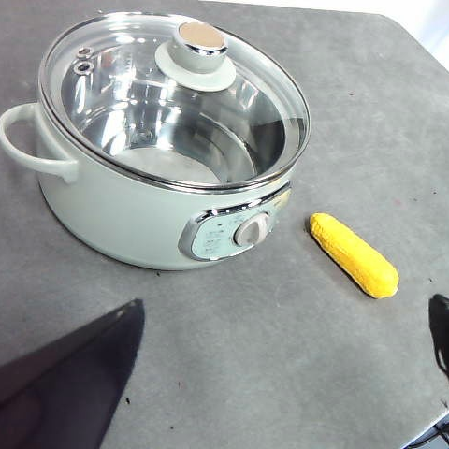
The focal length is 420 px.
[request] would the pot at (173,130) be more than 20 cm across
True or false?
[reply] True.
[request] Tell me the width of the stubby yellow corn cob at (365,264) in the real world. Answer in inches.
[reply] I'd estimate 1.6 in.
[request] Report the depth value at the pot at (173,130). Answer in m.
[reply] About 0.505 m.
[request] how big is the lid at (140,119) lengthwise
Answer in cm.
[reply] 23.3 cm or so.
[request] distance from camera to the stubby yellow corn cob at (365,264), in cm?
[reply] I'd estimate 49.1 cm.
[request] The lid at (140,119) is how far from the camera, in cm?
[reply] I'd estimate 48.0 cm.
